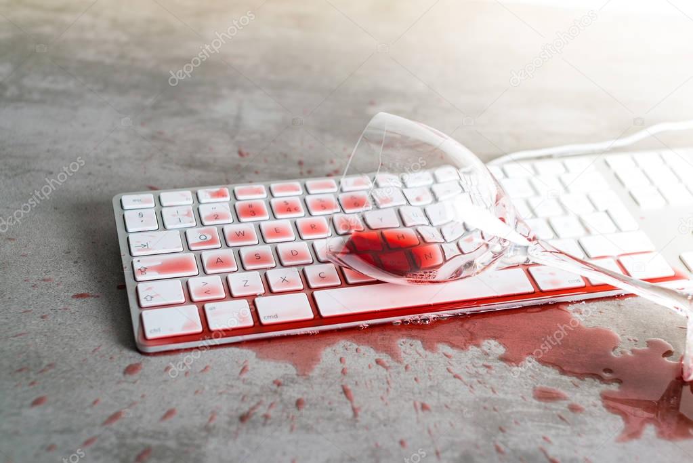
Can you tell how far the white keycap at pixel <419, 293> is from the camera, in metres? 0.550 metres
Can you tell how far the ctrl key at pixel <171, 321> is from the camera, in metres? 0.516 metres
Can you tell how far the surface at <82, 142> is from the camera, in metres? 0.667 metres
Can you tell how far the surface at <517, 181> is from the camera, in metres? 0.637 metres
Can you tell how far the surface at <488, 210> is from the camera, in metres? 0.551 metres
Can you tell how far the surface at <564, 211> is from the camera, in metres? 0.615 metres
